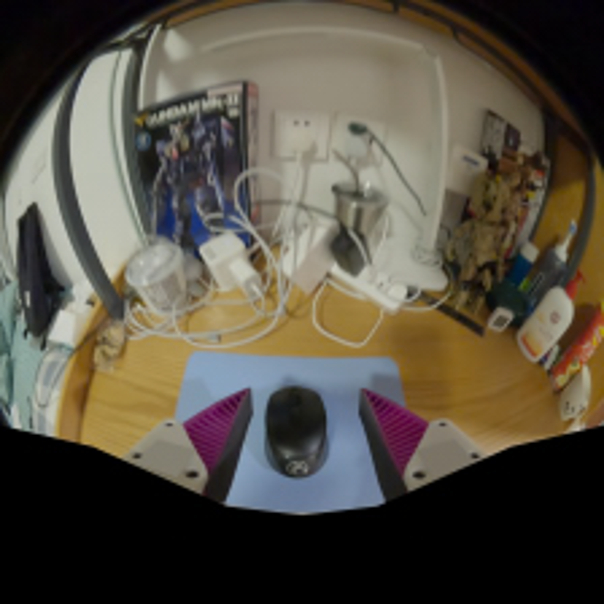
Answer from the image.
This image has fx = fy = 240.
Checking: how far is the point at [403, 289] from my camera right now, in inches? A rough figure will do.
The depth is 12 in.
Tell me the distance from the viewpoint to the point at [400, 416]. Use inches. A rough figure will do.
Approximately 4 in.
From this vantage point, how far off is the point at [117, 354], in inches? A rough figure will do.
Close to 10 in.
Estimate the distance between the camera and the point at [111, 246]. Use inches. A rough figure will do.
17 in from the camera.
Please compute the straight-line distance between the point at [403, 289] and the point at [200, 208]. Use inches. A rough figure will do.
I get 13 in.
i need the depth for the point at [200, 208]
Use inches. A rough figure will do.
About 13 in from the camera.
